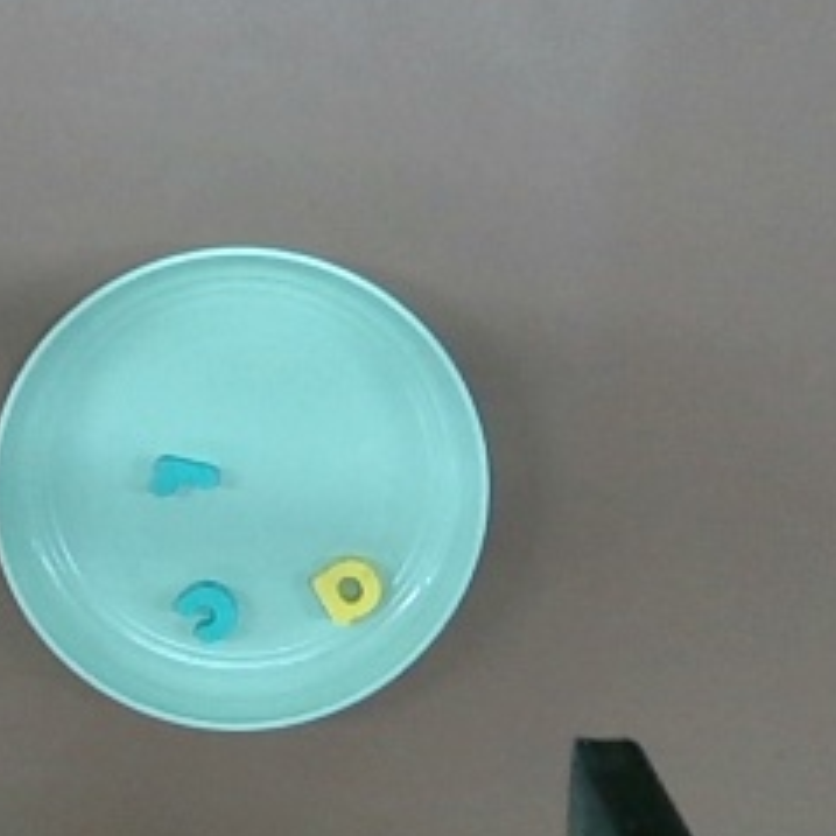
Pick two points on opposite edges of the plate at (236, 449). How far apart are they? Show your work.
Actual size ≈ 19.6 cm
Opposite edges: (239, 250), (239, 729)
Apparent size = 729 - 250 = 479 px
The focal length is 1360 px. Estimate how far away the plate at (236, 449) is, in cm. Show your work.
Depth = focal length × actual size / apparent size = 1360 × 19.6 / 479 = 55.6 cm
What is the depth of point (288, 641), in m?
0.56
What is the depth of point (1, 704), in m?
0.58
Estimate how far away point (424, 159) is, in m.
0.55
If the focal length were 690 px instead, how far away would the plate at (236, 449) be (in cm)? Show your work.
Depth = focal length × actual size / apparent size = 690 × 19.6 / 479 = 28.2 cm
